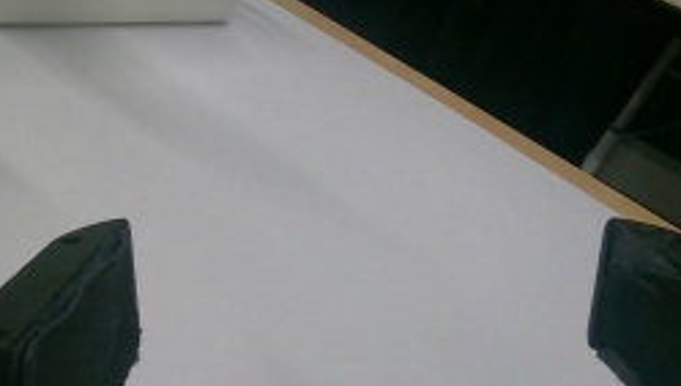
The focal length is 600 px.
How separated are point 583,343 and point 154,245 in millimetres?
205

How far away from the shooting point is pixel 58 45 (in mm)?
352

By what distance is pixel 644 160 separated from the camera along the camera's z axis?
5.624 feet

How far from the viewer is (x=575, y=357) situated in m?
0.28

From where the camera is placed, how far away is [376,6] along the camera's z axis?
64.93 inches

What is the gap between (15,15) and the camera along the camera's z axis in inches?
13.56

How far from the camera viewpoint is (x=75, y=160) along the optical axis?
266mm

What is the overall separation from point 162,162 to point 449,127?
0.24 metres

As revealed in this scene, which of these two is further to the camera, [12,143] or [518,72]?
[518,72]

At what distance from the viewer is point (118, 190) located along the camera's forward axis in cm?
26.0

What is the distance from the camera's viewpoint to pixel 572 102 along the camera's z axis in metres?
1.74

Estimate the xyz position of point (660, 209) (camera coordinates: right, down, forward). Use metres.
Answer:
(0.906, 0.048, 1.728)

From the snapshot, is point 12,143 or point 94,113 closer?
point 12,143

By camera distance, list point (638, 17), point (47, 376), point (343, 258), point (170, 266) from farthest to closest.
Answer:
1. point (638, 17)
2. point (343, 258)
3. point (170, 266)
4. point (47, 376)

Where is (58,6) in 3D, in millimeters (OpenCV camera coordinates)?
(-174, -115, 360)

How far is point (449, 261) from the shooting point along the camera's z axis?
0.31 m

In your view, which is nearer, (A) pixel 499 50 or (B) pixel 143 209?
(B) pixel 143 209

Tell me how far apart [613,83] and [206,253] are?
1663mm

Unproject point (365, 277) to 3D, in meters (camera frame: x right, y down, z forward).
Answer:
(0.011, 0.039, 0.271)

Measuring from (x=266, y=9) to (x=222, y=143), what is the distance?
0.26 meters

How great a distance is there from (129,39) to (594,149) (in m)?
1.59

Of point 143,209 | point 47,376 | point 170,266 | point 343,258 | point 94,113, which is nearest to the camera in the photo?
point 47,376

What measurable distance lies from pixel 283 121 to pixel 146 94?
0.271 feet
